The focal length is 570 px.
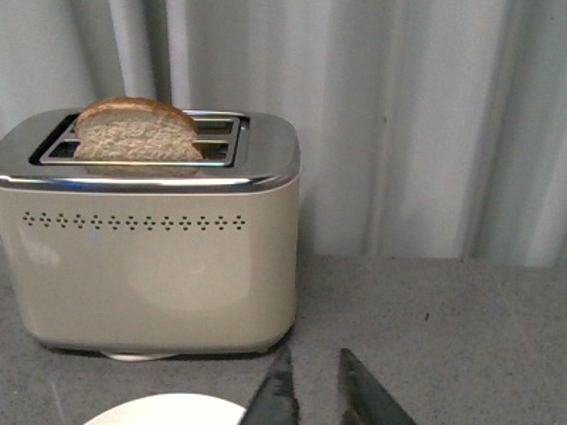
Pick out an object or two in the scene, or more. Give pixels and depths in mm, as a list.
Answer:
- bread (136,131): 426 mm
- toaster (143,245): 432 mm

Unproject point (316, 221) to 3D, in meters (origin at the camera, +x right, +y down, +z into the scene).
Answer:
(0.038, 0.011, 0.659)

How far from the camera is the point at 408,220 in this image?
0.678 metres

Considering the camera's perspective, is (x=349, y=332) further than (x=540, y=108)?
No

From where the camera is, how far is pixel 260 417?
3.08 inches

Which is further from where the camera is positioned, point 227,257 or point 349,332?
point 349,332

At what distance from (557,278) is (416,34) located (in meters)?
0.309

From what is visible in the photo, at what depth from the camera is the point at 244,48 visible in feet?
2.000

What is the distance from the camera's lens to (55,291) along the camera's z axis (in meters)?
0.457

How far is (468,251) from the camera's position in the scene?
68.3 centimetres

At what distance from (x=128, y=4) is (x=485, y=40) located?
0.340 m

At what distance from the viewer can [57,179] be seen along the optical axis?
40.7 cm

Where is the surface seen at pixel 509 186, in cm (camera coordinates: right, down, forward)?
(25.6, -2.9, 65.6)

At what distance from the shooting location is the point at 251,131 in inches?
19.57

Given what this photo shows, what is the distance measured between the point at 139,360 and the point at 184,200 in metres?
0.176

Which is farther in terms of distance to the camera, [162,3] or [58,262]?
[162,3]

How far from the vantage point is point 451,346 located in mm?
527

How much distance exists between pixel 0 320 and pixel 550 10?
0.620 metres
